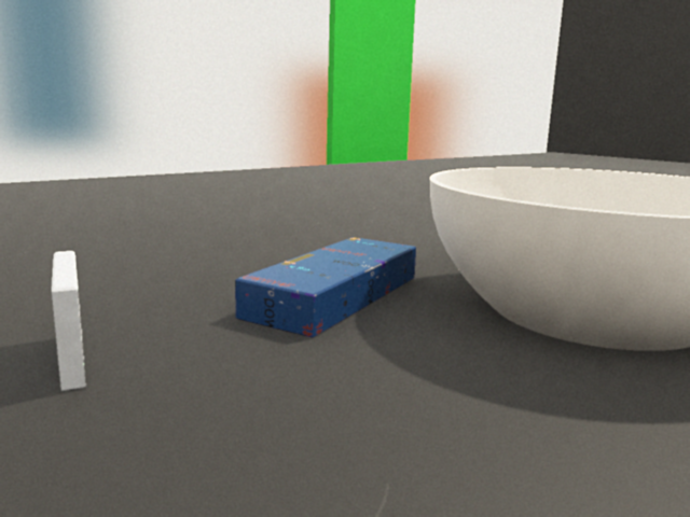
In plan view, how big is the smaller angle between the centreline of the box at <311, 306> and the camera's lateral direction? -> 60°
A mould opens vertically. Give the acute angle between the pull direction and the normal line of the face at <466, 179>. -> 87°
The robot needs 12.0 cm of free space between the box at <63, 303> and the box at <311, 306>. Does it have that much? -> No
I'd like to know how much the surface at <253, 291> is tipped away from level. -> 90°
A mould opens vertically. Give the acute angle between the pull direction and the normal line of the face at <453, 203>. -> 87°
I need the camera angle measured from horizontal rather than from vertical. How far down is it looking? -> 14°
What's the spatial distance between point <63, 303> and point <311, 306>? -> 9.2 cm
